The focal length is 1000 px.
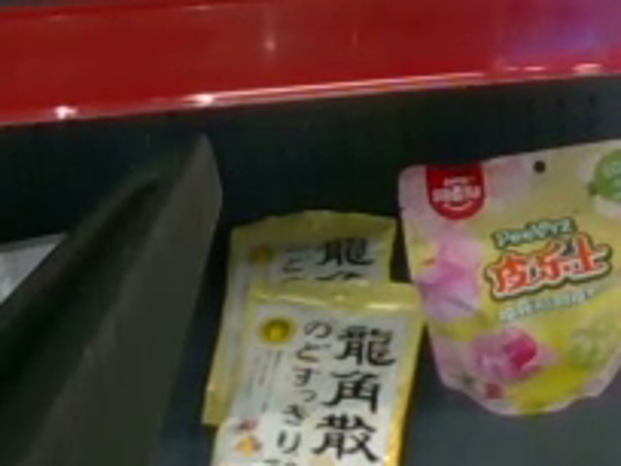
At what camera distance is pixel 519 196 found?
594 mm

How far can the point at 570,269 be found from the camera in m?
0.623

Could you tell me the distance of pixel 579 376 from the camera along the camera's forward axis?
2.294 ft

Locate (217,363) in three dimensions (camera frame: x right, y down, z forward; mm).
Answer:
(-64, 96, 772)

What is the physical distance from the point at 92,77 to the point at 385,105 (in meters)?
0.432

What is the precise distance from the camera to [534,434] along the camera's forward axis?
2.313 ft

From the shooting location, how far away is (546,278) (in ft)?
2.056

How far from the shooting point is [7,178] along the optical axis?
85.2 cm

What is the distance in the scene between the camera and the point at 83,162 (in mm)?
839

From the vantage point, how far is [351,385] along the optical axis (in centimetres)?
72.8

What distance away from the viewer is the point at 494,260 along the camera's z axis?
2.030ft

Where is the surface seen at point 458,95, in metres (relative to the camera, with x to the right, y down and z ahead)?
(0.115, -0.106, 0.769)

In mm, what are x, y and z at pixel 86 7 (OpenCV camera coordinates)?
(-74, -77, 364)
